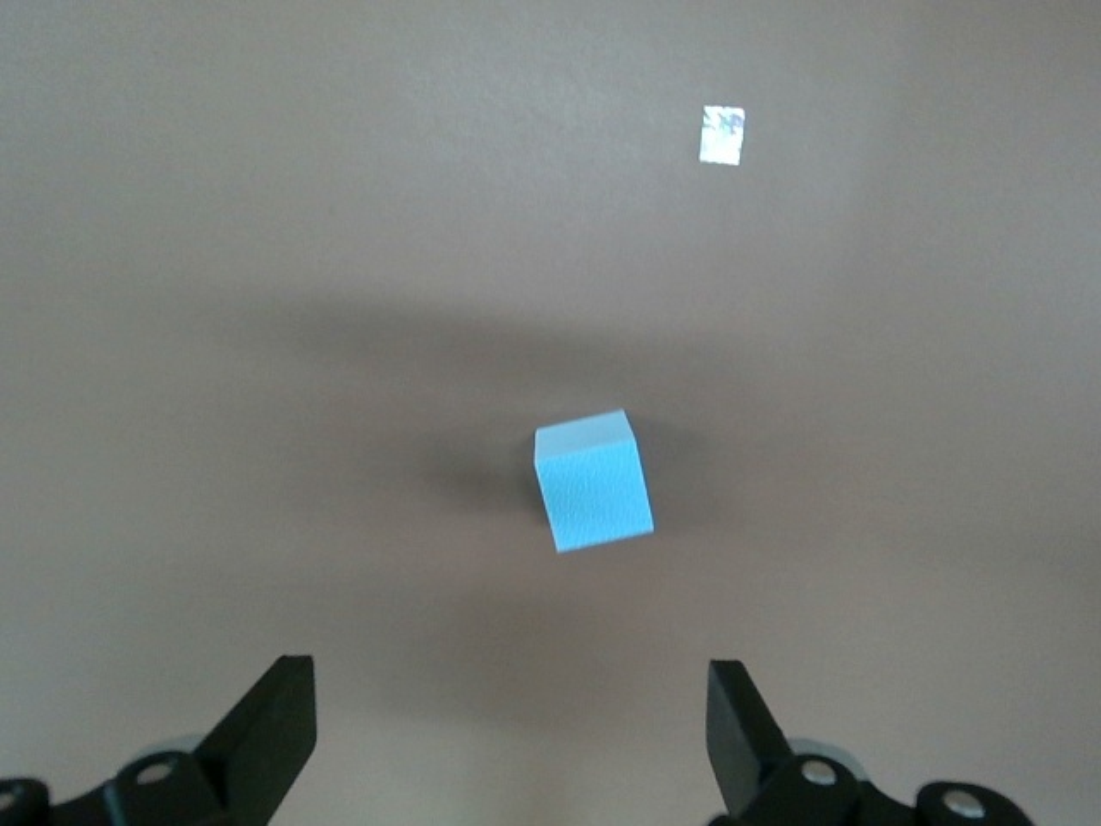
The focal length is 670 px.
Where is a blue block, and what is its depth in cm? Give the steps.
Position in the image: (587, 456)
Endpoints: (578, 421), (605, 540)
Span in the image = sqrt((605 - 578)^2 + (540 - 421)^2) = 122 px
Physical span ≈ 7.7 cm
Distance from the camera = focal length * physical span / span in the image = 670 * 7.7 / 122 = 42.3 cm
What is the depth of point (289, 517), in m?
0.45
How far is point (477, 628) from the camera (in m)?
0.49
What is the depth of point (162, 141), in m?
0.38
